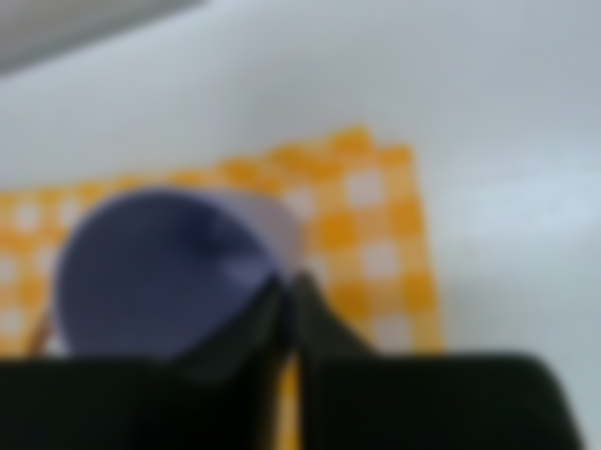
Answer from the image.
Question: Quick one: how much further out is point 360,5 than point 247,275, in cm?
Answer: 10.0 centimeters

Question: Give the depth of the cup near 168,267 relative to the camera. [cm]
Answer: 19.0 centimeters

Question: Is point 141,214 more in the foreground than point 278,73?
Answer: Yes

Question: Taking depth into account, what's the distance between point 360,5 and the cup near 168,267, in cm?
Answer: 25.4 centimeters

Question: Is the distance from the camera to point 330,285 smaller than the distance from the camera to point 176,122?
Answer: Yes

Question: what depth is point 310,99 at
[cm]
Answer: 32.8 centimeters

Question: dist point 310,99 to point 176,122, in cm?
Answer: 12.4 centimeters

